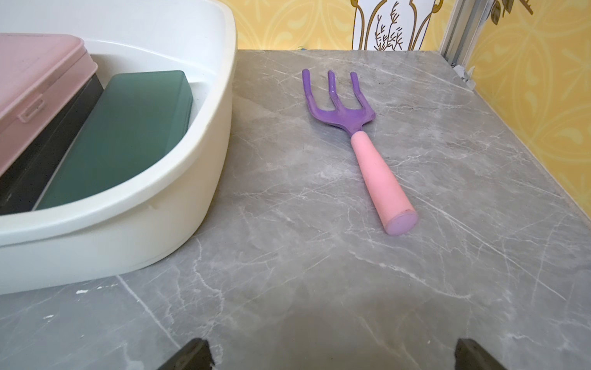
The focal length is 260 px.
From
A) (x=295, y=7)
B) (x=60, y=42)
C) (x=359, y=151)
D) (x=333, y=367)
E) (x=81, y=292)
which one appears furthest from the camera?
(x=295, y=7)

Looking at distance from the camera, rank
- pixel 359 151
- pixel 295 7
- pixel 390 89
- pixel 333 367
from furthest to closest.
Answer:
pixel 295 7, pixel 390 89, pixel 359 151, pixel 333 367

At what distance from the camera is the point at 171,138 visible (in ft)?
0.76

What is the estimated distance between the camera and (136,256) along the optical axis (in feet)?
0.53

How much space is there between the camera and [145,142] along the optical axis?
225mm

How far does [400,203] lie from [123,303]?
192 millimetres

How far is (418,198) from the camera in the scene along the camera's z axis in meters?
0.22

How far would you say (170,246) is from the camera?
176 mm

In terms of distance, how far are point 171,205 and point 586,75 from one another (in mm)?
413

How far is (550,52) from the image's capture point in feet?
0.96

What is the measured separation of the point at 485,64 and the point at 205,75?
16.33 inches

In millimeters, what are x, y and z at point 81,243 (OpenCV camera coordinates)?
(-99, 26, 133)

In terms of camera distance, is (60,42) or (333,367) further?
(60,42)

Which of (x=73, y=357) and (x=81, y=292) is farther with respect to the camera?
(x=81, y=292)

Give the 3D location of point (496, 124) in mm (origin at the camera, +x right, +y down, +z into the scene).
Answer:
(240, -67, 291)

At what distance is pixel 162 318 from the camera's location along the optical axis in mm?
164

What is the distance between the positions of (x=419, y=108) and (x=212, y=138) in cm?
25.9

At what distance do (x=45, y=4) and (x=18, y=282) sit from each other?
27.4 centimetres

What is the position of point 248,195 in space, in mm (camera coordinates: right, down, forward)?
(-37, 9, 226)

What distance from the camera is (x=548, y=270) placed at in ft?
0.56

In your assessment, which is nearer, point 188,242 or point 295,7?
point 188,242

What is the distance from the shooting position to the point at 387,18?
429 mm

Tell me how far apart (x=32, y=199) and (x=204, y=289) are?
5.91 inches
